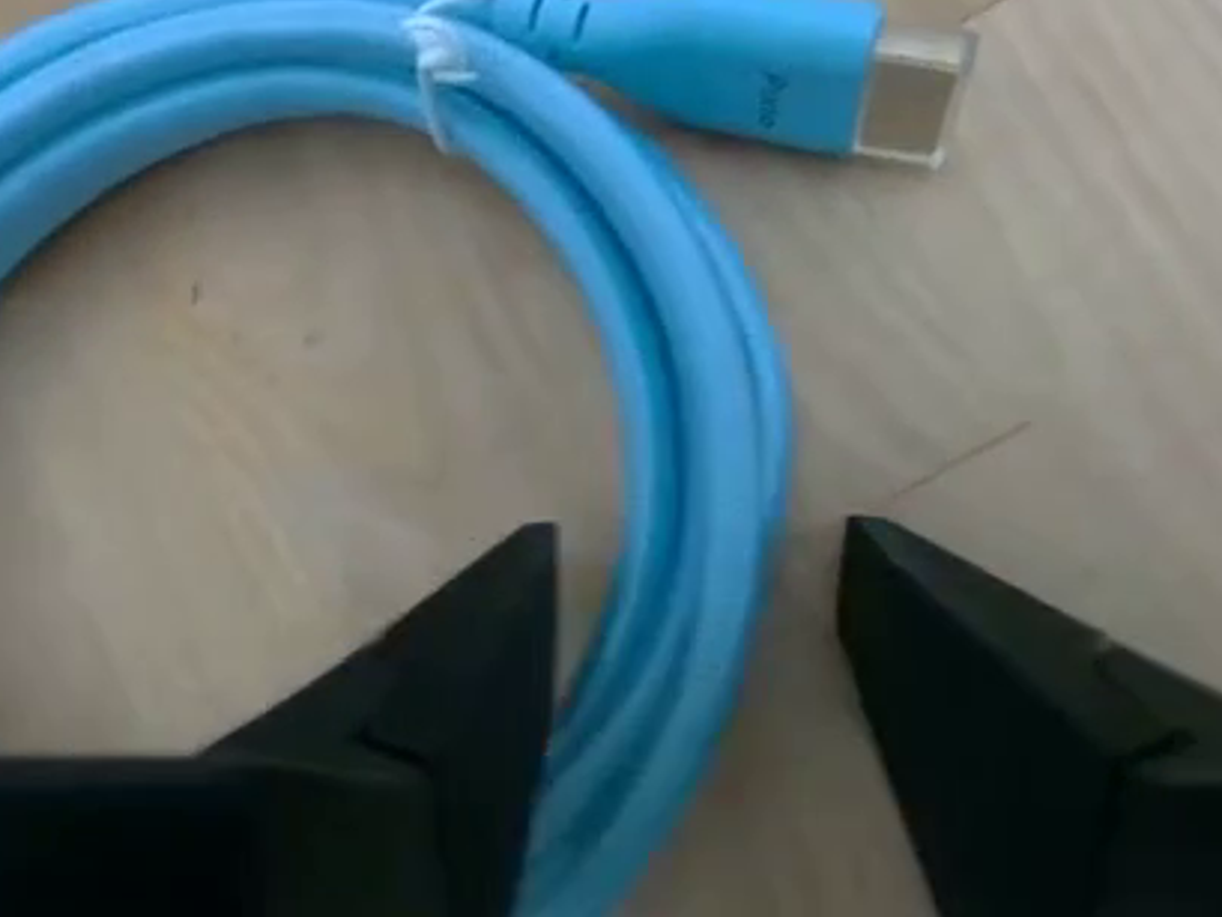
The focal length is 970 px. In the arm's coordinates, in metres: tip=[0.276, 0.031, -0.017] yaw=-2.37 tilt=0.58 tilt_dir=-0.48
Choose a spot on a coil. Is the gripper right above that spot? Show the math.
Coil: at (688, 592)
Where the gripper would land: (699, 556)
Gap right in the image ≈ 0.001 m
Gap up in the image ≈ -0.004 m
Image right, in the arm's axes = (cos(yaw), sin(yaw)) = (cos(-2.37), sin(-2.37)) = (-0.717, -0.697)
Image up, in the arm's axes = (-sin(yaw), cos(yaw)) = (0.697, -0.717)
Move = gap right × image right + gap up × image up = 0.001 × (-0.717, -0.697) + (-0.004) × (0.697, -0.717) = (-0.004, 0.002) m
Goal = tip + move = (0.276, 0.031) + (-0.004, 0.002) = (0.272, 0.033) m
Distance to move = √((-0.004)² + 0.002²) = 0.004 m
Lined up (within 0.02 m)? 0.004 < 0.02, so yes
